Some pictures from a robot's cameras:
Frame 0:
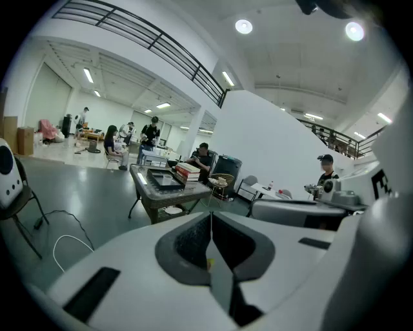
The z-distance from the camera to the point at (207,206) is 1.81 meters.
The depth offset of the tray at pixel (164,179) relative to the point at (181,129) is -5.49 meters.
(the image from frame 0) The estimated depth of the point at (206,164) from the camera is 2.14 meters.
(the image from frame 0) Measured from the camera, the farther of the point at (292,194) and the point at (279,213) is the point at (292,194).
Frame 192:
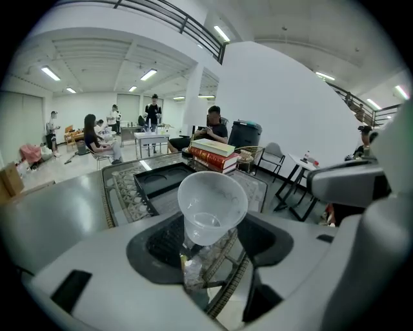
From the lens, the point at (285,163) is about 2.00 meters away.
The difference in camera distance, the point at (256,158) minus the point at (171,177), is 1.95 meters.
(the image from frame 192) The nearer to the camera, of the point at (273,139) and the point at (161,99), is the point at (273,139).
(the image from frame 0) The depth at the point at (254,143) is 2.72 meters.
